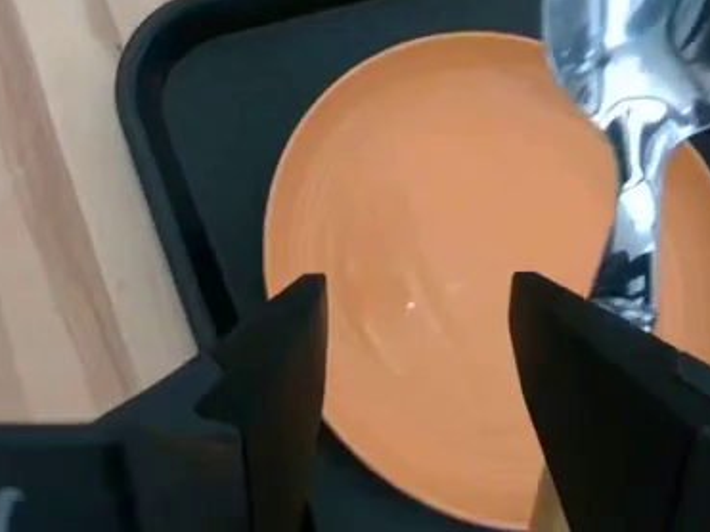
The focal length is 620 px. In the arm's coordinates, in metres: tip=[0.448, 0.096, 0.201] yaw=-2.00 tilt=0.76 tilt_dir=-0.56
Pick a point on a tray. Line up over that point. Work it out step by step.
Tray: at (236, 54)
Going straight down, the gripper lands at: (327, 388)
Error right in the image ≈ -0.058 m
Error up in the image ≈ 0.179 m
Image right, in the arm's axes = (cos(yaw), sin(yaw)) = (cos(-2.00), sin(-2.00)) = (-0.416, -0.909)
Image up, in the arm's axes = (-sin(yaw), cos(yaw)) = (0.909, -0.416)
Move = error right × image right + error up × image up = -0.058 × (-0.416, -0.909) + 0.179 × (0.909, -0.416) = (0.187, -0.022) m
Target = tip + move = (0.448, 0.096) + (0.187, -0.022) = (0.635, 0.074) m
Length of the move = √(0.187² + (-0.022)²) = 0.188 m
Lined up to begin with (within 0.02 m)? 0.188 ≥ 0.02, so no
